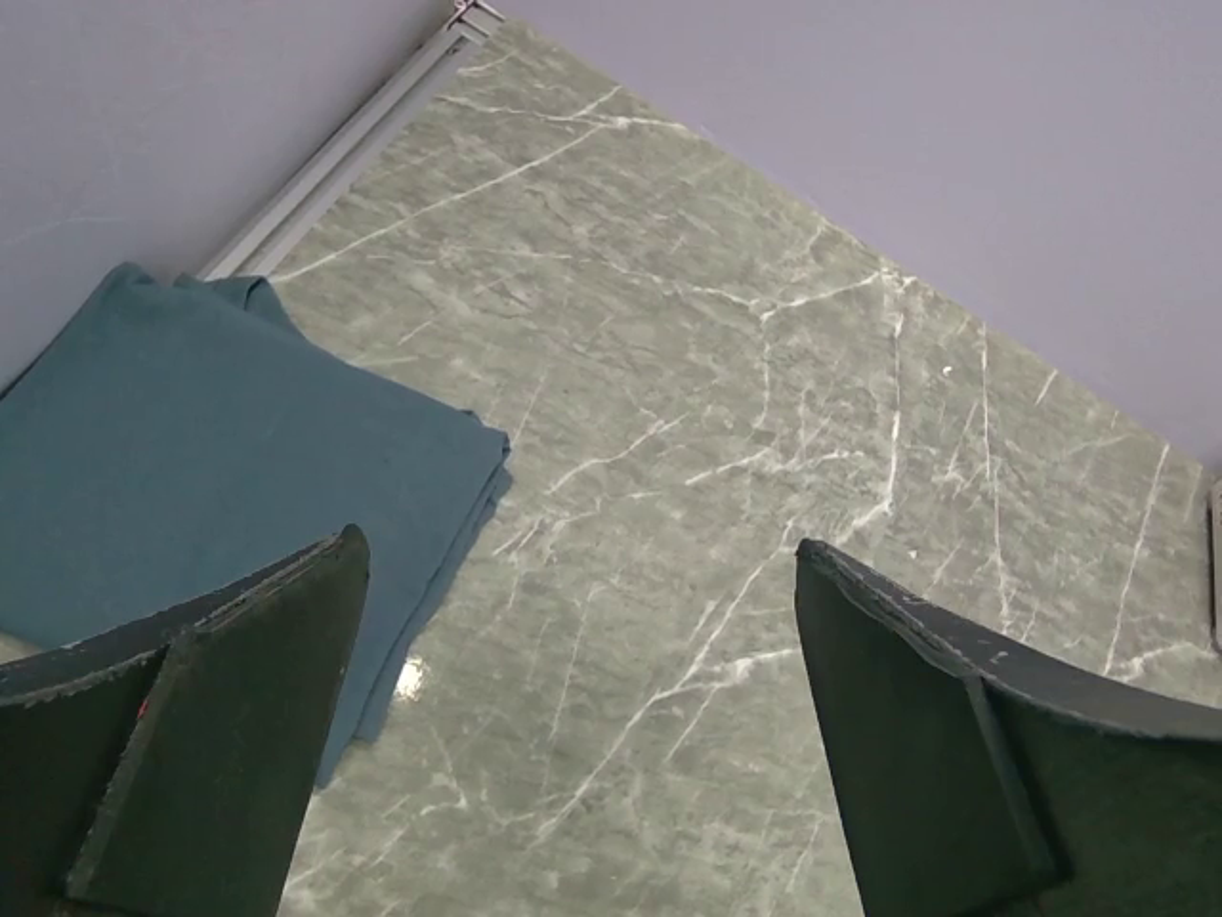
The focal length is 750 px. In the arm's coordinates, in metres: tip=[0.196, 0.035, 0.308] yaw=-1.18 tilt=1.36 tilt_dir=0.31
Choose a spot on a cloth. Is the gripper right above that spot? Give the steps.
Cloth: pixel (184, 440)
Going straight down, the gripper lands at: (391, 724)
Offset right in the image: about -0.131 m
Offset up in the image: about 0.136 m
Image right, in the arm's axes = (cos(yaw), sin(yaw)) = (cos(-1.18), sin(-1.18)) = (0.381, -0.925)
Image up, in the arm's axes = (-sin(yaw), cos(yaw)) = (0.925, 0.381)
Move = offset right * image right + offset up * image up = -0.131 * (0.381, -0.925) + 0.136 * (0.925, 0.381) = (0.076, 0.173) m
Goal = tip + move = (0.196, 0.035) + (0.076, 0.173) = (0.272, 0.208) m
Length of the move = sqrt(0.076^2 + 0.173^2) = 0.189 m
Lined up (within 0.02 m)? 0.189 >= 0.02, so no
